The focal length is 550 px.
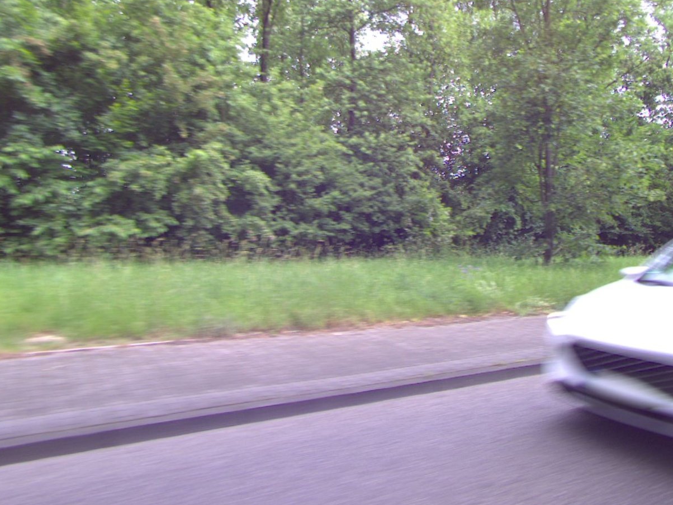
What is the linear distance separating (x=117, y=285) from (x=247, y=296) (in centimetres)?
257

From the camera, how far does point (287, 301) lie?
330 inches

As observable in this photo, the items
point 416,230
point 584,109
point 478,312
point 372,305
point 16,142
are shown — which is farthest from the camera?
point 416,230

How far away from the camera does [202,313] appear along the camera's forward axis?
760 cm

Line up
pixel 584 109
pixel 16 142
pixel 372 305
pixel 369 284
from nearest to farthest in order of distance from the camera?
1. pixel 372 305
2. pixel 369 284
3. pixel 16 142
4. pixel 584 109

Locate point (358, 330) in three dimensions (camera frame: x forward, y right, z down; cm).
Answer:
(791, 31, 107)

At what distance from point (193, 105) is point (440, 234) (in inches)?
400

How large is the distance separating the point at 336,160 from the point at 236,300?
35.8ft

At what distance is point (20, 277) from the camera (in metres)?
9.67

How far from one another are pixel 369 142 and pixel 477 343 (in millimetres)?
13541

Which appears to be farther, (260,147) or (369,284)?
(260,147)

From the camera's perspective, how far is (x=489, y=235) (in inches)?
991

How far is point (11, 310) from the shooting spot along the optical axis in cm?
805

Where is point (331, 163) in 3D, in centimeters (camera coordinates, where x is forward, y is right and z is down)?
(1777, -16, -277)

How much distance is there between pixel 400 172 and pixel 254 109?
7.44 meters

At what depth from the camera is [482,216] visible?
22.5 m

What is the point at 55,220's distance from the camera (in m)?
12.6

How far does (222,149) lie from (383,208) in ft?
21.8

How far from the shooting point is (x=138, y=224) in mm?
13099

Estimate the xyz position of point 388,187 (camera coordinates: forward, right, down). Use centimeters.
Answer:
(1976, 186, -225)

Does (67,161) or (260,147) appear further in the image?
(260,147)

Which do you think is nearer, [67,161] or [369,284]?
[369,284]

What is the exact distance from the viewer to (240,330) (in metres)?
7.66
